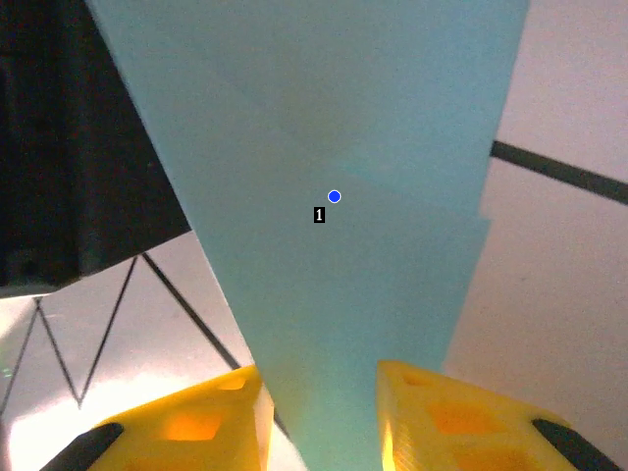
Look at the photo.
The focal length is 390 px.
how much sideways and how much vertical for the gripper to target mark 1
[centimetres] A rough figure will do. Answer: 0cm to the right, 3cm up
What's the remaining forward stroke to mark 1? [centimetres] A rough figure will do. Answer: 4cm
